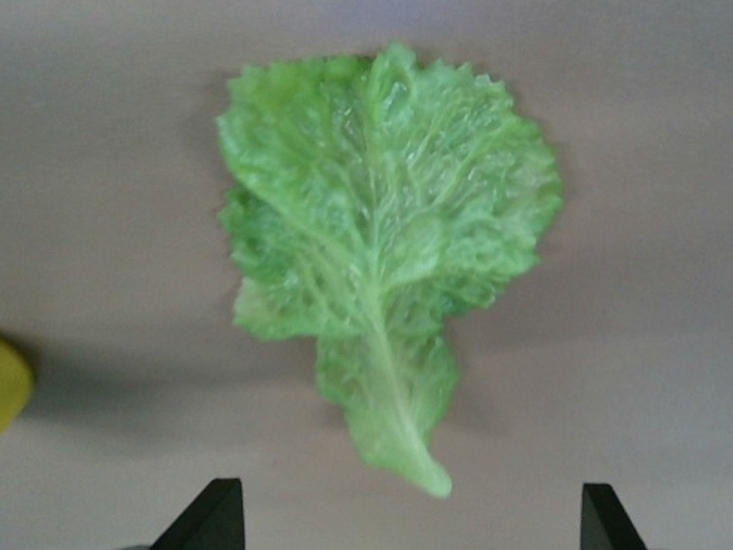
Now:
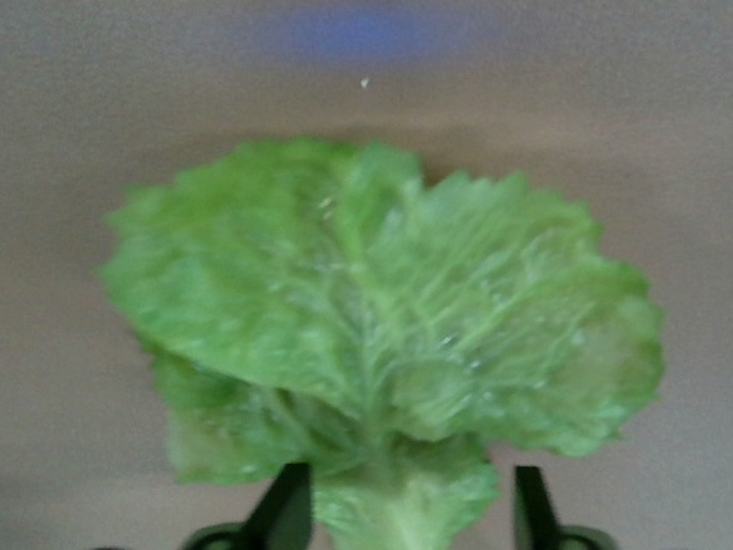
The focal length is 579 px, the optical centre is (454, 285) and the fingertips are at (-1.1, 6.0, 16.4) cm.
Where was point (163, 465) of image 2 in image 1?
[230, 320]
